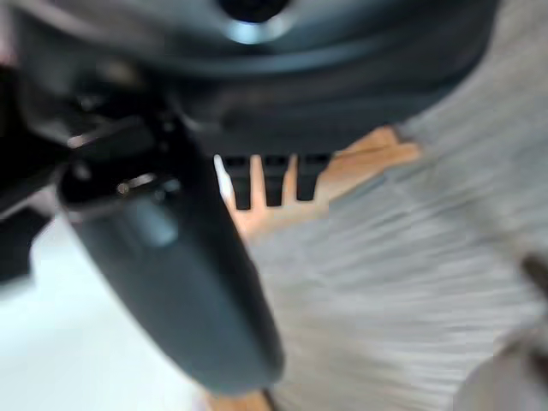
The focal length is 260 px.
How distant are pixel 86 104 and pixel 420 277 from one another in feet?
3.088

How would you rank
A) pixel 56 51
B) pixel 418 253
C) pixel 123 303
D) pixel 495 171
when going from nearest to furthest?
pixel 56 51
pixel 123 303
pixel 495 171
pixel 418 253

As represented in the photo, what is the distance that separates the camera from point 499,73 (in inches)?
20.22

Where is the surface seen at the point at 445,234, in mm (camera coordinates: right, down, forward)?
(473, 55, 708)

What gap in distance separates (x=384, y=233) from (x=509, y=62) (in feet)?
1.743

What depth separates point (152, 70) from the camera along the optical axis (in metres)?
0.056

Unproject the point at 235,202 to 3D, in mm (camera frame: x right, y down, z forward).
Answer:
(-19, -6, 132)

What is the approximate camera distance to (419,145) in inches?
27.03

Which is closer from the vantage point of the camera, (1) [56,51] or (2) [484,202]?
(1) [56,51]

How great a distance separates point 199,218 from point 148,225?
13mm

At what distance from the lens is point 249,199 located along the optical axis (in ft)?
0.414

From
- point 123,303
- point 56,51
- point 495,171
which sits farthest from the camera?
point 495,171

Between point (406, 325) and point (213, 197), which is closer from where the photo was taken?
point (213, 197)

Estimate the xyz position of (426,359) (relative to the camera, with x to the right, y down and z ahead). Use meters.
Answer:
(0.540, 0.511, 0.907)

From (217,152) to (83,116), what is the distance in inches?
1.35

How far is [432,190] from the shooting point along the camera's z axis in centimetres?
69.5

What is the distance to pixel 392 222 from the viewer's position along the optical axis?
0.831 m

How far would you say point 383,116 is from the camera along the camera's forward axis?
68 millimetres

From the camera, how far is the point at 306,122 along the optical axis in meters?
0.067

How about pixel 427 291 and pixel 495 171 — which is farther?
pixel 427 291

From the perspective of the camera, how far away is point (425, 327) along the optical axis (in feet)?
2.848

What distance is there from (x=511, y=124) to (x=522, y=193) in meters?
0.147

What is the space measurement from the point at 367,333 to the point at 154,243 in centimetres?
126.1
